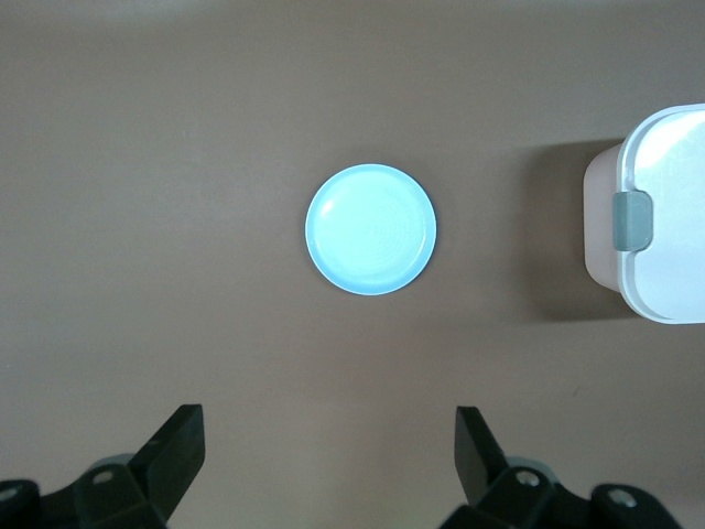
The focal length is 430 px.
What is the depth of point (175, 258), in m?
0.640
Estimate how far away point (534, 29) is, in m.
0.590
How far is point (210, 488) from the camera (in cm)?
67.8
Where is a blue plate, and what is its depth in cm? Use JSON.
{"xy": [370, 219], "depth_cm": 61.8}
